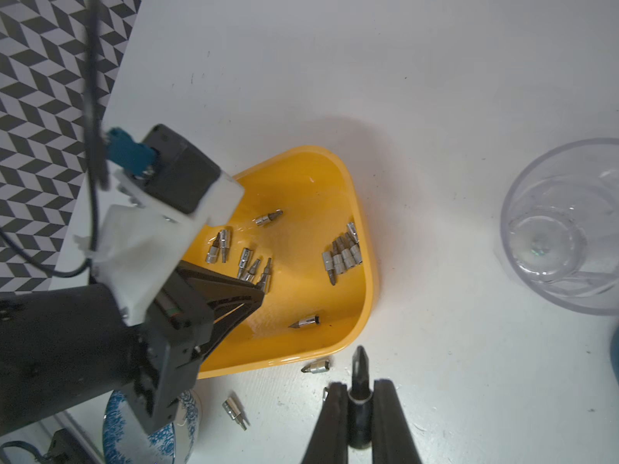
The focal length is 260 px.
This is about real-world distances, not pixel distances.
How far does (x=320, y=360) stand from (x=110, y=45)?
23.89 inches

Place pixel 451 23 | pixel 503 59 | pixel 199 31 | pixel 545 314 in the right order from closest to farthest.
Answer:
pixel 545 314
pixel 503 59
pixel 451 23
pixel 199 31

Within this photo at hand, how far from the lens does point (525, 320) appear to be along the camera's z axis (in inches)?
7.51

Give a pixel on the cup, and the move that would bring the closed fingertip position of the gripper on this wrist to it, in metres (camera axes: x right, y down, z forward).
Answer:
(597, 228), offset (0.207, -0.056, 0.086)

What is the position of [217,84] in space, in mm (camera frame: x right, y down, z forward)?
(-126, -193, 384)

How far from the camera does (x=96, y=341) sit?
138 millimetres

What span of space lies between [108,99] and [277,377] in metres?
0.539

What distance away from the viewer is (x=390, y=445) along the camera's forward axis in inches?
2.30

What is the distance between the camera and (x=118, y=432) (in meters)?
0.323

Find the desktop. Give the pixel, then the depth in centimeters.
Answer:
(457, 361), 20.8 centimeters

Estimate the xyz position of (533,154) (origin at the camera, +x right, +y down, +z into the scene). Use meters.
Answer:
(0.191, -0.062, 0.204)

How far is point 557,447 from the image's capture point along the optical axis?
0.563 ft

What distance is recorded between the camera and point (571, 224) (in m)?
0.185

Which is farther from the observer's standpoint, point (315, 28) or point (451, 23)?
point (315, 28)

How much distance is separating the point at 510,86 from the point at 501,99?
0.042ft

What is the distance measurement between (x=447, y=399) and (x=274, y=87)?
366mm

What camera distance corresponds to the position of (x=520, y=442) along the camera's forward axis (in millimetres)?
182

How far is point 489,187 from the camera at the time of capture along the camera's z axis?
21.5 cm

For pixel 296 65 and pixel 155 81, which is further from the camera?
pixel 155 81
